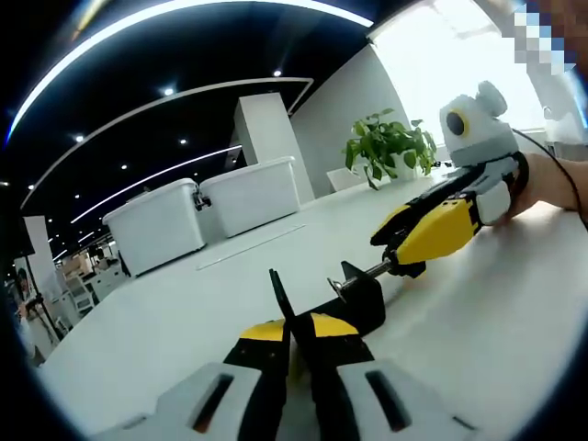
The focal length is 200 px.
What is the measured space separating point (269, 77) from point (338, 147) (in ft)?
5.897

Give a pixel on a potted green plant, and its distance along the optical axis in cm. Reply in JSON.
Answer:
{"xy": [390, 147], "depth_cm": 65.6}

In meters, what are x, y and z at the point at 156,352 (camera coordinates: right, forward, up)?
(-0.144, 0.122, -0.128)

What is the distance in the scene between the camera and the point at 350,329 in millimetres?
82

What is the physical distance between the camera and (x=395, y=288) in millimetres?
141

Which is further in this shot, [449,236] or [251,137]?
[251,137]

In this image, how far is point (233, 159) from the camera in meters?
5.242

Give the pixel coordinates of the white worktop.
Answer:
(515, 332)

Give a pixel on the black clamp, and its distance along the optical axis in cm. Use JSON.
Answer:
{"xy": [360, 299], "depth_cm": 10.3}

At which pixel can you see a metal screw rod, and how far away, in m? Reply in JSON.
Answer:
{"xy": [370, 272], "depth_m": 0.117}

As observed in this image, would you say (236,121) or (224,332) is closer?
(224,332)

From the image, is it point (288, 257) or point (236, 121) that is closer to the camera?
point (288, 257)

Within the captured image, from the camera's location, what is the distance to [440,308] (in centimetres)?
9.6

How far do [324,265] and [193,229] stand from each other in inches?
23.50

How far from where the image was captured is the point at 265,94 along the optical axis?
2.917 meters

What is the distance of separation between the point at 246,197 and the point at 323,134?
3.365 meters

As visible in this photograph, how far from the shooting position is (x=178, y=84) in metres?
1.846

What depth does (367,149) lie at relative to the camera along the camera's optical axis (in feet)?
2.301

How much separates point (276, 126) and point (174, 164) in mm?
3065

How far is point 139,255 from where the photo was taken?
54.8 centimetres

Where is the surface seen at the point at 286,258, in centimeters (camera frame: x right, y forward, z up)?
(-2.2, 30.4, -5.4)
